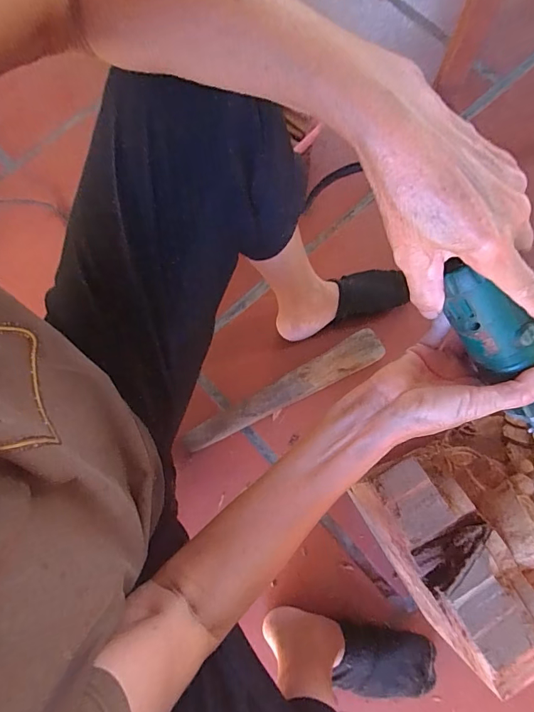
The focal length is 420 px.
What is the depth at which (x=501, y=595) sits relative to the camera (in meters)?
0.31

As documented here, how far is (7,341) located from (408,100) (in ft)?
0.82

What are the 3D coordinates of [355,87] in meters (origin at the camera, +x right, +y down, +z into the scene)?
(0.045, -0.132, 0.221)

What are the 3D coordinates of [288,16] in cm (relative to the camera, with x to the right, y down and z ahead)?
(1.1, -16.8, 22.6)

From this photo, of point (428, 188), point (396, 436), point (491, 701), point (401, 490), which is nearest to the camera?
point (428, 188)

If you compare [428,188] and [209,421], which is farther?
[209,421]

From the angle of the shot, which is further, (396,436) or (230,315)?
(230,315)

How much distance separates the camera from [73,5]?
248mm

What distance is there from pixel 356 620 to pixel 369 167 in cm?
58.3

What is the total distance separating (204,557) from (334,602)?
0.36m

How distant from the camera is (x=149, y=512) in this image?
0.34 m

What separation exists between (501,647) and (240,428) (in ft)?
1.40

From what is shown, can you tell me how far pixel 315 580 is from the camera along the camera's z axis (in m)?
0.58

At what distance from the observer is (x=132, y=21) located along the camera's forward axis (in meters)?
0.24

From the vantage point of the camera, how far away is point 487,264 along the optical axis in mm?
239

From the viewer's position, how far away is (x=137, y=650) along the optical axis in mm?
241

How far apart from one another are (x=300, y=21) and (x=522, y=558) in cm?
39.9

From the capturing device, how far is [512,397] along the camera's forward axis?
0.945ft

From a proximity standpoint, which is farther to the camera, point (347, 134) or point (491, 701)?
point (491, 701)

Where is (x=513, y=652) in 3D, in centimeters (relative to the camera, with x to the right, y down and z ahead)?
(19.0, 22.9, 29.6)

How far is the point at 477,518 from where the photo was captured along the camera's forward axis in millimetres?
342

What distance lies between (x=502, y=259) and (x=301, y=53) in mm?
151

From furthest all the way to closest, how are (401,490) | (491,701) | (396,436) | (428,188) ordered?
(491,701)
(401,490)
(396,436)
(428,188)
